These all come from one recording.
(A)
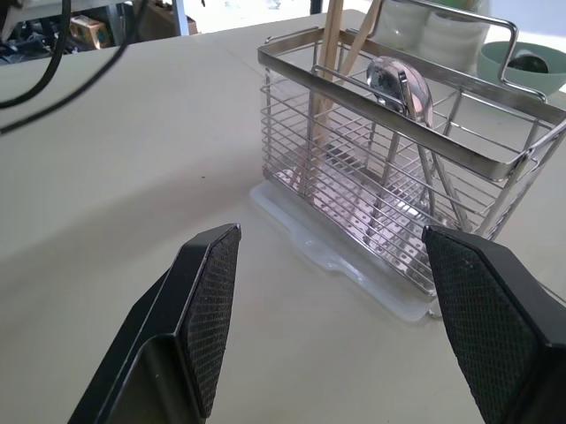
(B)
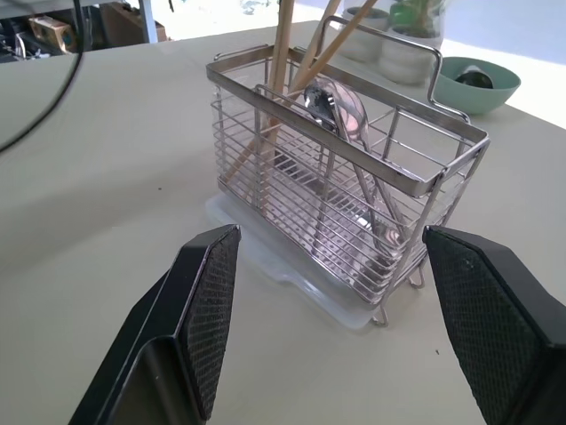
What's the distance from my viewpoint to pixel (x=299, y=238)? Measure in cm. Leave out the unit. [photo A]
31.2

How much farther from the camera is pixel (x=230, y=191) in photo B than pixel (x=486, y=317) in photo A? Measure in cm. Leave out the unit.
30.1

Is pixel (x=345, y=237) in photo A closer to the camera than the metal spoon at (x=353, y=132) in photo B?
no

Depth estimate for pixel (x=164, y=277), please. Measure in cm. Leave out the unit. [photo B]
6.9

